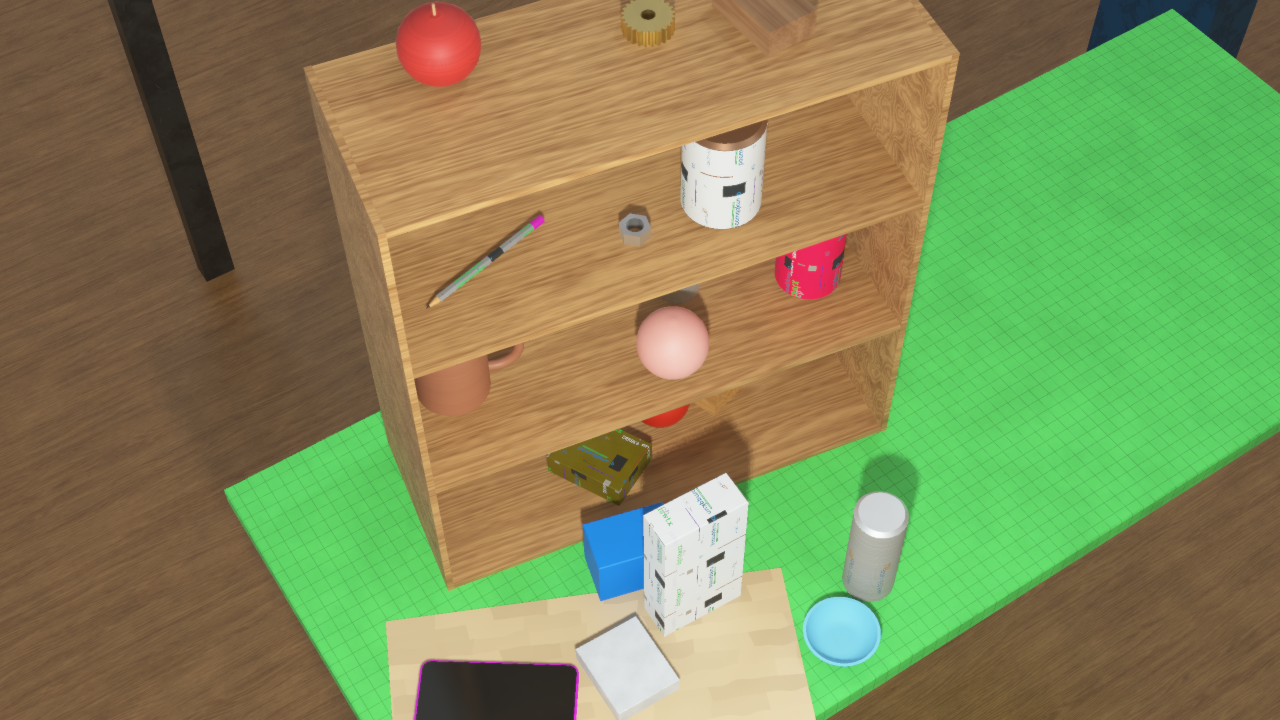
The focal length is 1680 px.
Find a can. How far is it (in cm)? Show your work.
Pixel: (724, 177)
Edge pixels: (681, 174), (762, 174)
Apparent size = 762 − 681 = 81 px
Physical size ≈ 7.1 cm
Depth = focal length × physical size / apparent size = 1680 × 7.1 / 81 = 147.3 cm
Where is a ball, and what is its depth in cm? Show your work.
Pixel: (672, 342)
Edge pixels: (647, 317), (698, 368)
Apparent size = √((698 − 647)² + (368 − 317)²) = 72 px
Physical size ≈ 6.9 cm
Depth = focal length × physical size / apparent size = 1680 × 6.9 / 72 = 161.0 cm
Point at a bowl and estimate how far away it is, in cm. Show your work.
Pixel: (841, 631)
Edge pixels: (803, 632), (880, 632)
Apparent size = 880 − 803 = 77 px
Physical size ≈ 7.6 cm
Depth = focal length × physical size / apparent size = 1680 × 7.6 / 77 = 165.8 cm
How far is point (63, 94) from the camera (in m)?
3.449
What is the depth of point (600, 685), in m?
1.634
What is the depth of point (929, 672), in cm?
265.7
